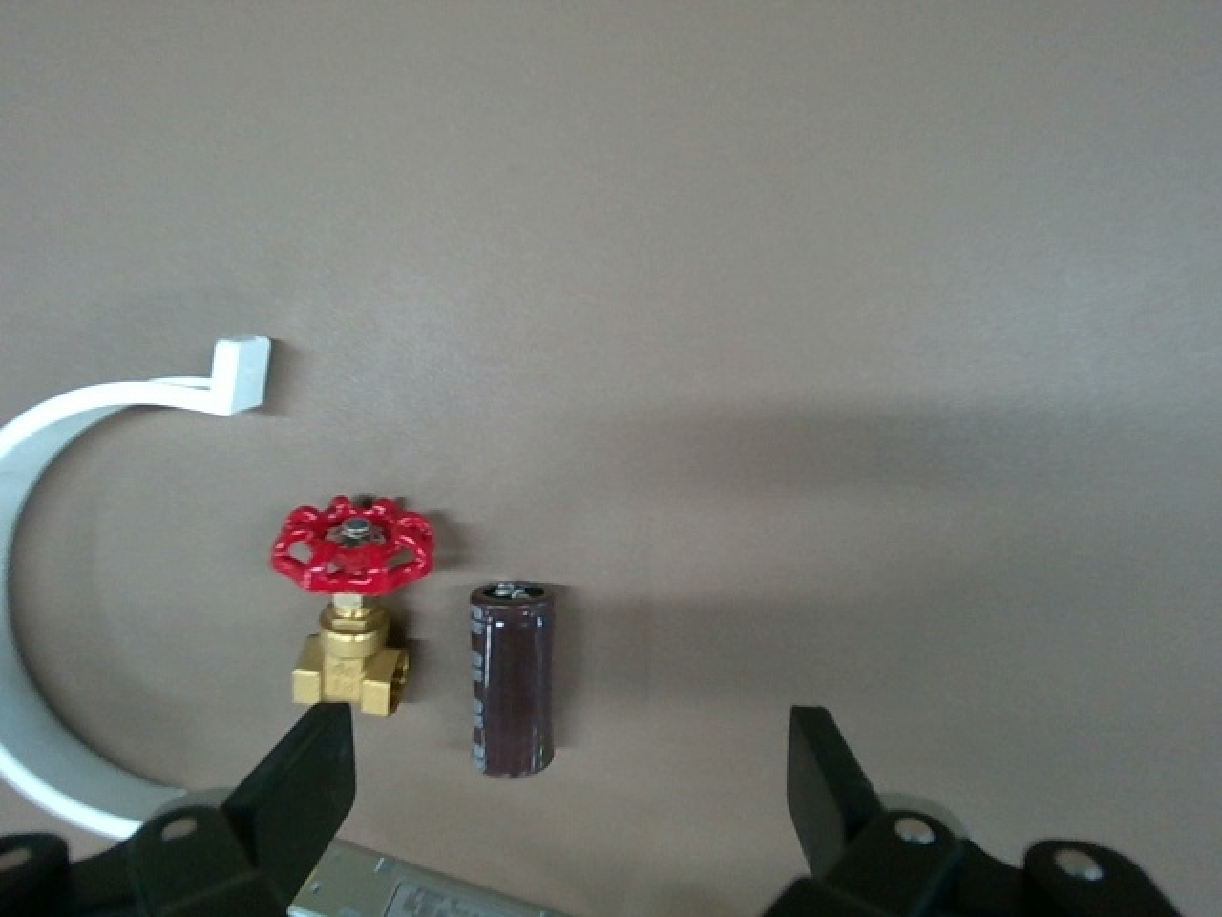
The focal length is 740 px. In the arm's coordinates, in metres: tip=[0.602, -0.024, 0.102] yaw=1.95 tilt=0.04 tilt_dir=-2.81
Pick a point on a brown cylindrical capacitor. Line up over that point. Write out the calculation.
Brown cylindrical capacitor: pixel (510, 612)
Going straight down, the gripper lands at: (589, 619)
Gap right in the image ≈ -0.024 m
Gap up in the image ≈ 0.010 m
Image right, in the arm's axes = (cos(yaw), sin(yaw)) = (cos(1.95), sin(1.95)) = (-0.370, 0.929)
Image up, in the arm's axes = (-sin(yaw), cos(yaw)) = (-0.929, -0.370)
Move = gap right · image right + gap up · image up = -0.024 · (-0.370, 0.929) + 0.010 · (-0.929, -0.370) = (0.000, -0.026) m
New position = tip + move = (0.602, -0.024) + (0.000, -0.026) = (0.602, -0.050) m
Length of the move = √(0.000² + (-0.026)²) = 0.026 m
Already lined up (within 0.02 m)? 0.026 ≥ 0.02, so no
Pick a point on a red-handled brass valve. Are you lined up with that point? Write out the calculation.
Red-handled brass valve: pixel (354, 553)
Going straight down, the gripper lands at: (589, 619)
Gap right in the image ≈ -0.071 m
Gap up in the image ≈ 0.033 m
Image right, in the arm's axes = (cos(yaw), sin(yaw)) = (cos(1.95), sin(1.95)) = (-0.370, 0.929)
Image up, in the arm's axes = (-sin(yaw), cos(yaw)) = (-0.929, -0.370)
Move = gap right · image right + gap up · image up = -0.071 · (-0.370, 0.929) + 0.033 · (-0.929, -0.370) = (-0.004, -0.078) m
New position = tip + move = (0.602, -0.024) + (-0.004, -0.078) = (0.598, -0.102) m
Length of the move = √((-0.004)² + (-0.078)²) = 0.078 m
Lined up (within 0.02 m)? 0.078 ≥ 0.02, so no
